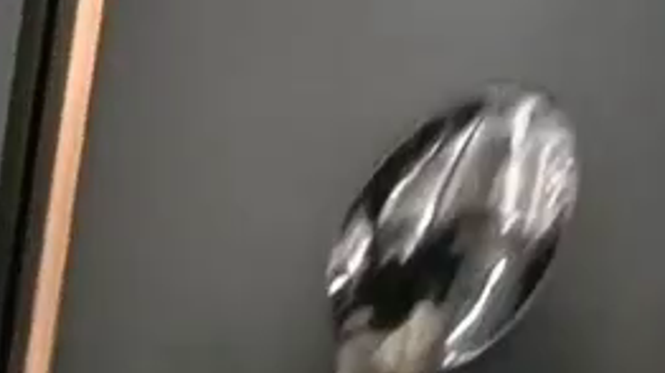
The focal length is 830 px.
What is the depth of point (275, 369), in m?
0.155
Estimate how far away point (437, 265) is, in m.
0.136
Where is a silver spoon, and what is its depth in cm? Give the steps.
Position in the image: (463, 204)
Opposite edges: (343, 228), (518, 315)
Size in pixels = sqrt((518 - 343)**2 + (315 - 228)**2) = 195 px
Real size ~ 3.3 cm
Distance = focal length * real size / size in pixels = 830 * 3.3 / 195 = 14.0 cm
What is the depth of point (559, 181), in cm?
13.4
